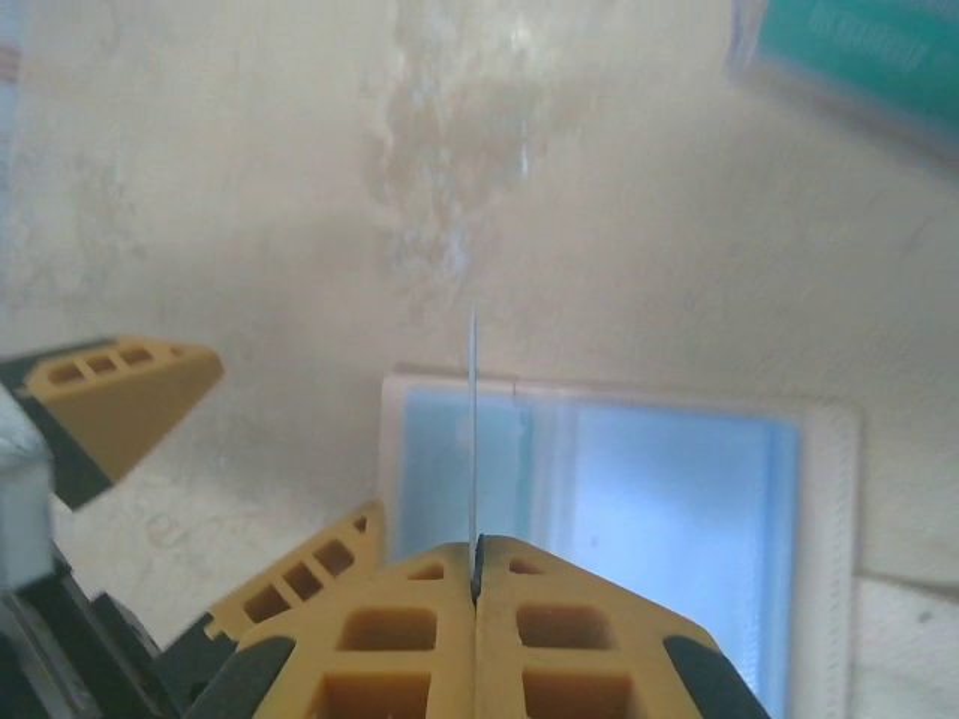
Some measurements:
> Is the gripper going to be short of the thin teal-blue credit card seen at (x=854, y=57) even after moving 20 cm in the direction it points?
no
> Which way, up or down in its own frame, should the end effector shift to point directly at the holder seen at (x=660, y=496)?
To aim directly at the holder seen at (x=660, y=496), the end effector must shift, in its own frame, down.
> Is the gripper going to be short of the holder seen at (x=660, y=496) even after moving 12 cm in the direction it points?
no
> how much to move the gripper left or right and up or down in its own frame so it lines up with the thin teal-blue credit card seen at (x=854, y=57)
It's 3.5 in to the right and 2.9 in up.
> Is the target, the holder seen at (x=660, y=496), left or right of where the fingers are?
Right.
